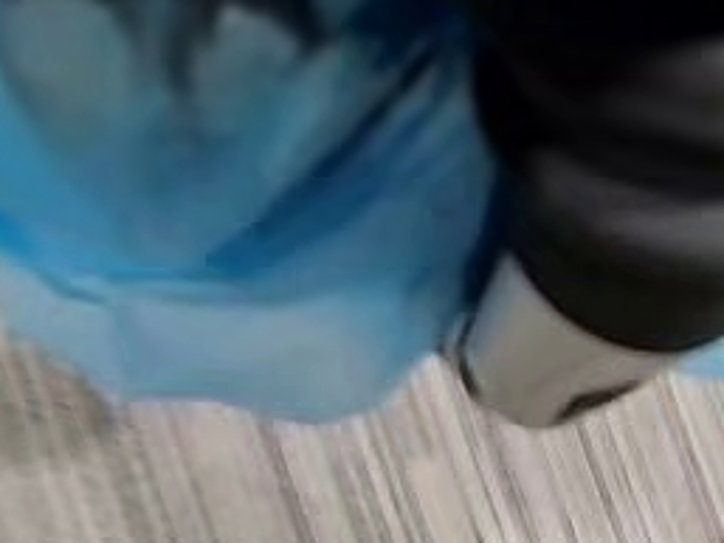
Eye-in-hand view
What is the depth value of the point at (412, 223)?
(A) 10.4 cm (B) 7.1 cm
A
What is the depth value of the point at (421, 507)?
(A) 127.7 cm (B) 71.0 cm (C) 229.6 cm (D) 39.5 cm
B
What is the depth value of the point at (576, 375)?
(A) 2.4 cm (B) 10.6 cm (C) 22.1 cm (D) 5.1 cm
B
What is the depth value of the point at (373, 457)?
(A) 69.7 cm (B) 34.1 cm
A
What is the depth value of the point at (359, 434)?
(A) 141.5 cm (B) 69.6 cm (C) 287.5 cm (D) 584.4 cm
B
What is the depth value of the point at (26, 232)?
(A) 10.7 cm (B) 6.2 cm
A
